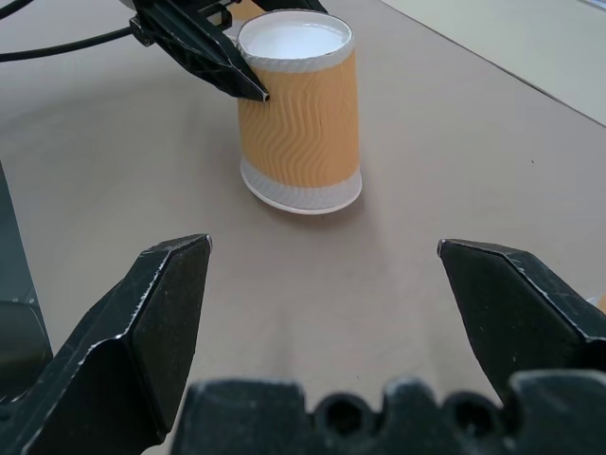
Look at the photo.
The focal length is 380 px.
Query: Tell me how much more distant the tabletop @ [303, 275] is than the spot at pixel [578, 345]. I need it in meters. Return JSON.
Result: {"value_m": 0.135}
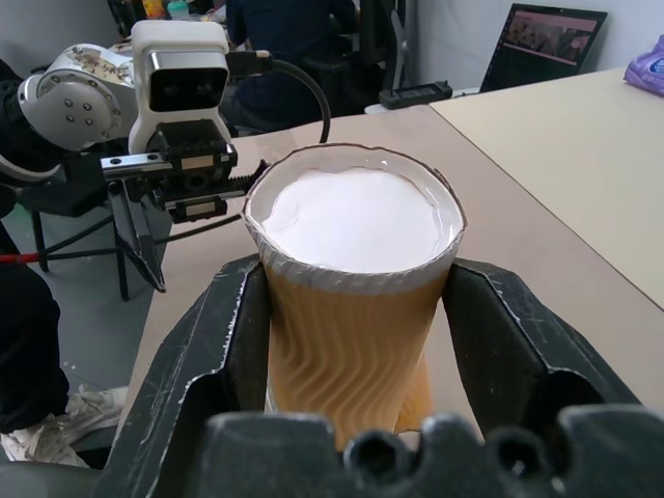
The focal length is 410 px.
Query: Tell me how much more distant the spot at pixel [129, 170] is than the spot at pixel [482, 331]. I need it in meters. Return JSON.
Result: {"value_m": 0.138}
